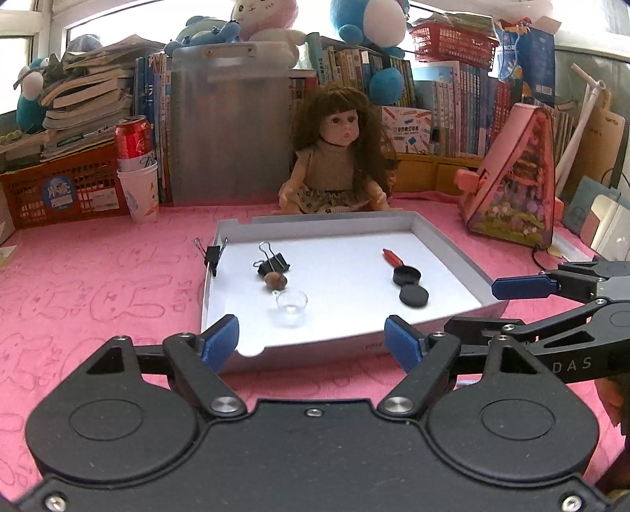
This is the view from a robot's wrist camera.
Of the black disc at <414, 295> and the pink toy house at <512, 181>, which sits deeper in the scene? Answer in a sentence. The pink toy house, it's more distant.
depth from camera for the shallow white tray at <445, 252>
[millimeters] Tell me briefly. Roughly 372 mm from the viewpoint.
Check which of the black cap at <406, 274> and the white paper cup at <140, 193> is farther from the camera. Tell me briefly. Probably the white paper cup.
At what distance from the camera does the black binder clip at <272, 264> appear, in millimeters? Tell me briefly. About 333 mm from the camera.
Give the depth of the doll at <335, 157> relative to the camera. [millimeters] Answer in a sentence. The doll at <335, 157> sits about 470 mm away.
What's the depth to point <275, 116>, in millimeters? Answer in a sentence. Its depth is about 495 mm.
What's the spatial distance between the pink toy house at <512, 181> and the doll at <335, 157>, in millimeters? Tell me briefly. Roughly 311 mm.
